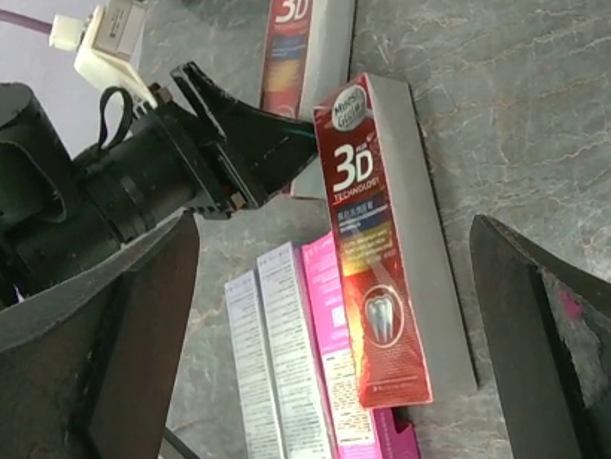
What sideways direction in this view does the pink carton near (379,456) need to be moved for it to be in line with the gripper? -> left
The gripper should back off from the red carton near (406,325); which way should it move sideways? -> left
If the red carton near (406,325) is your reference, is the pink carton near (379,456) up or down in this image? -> down
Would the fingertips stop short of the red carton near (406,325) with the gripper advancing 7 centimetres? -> no
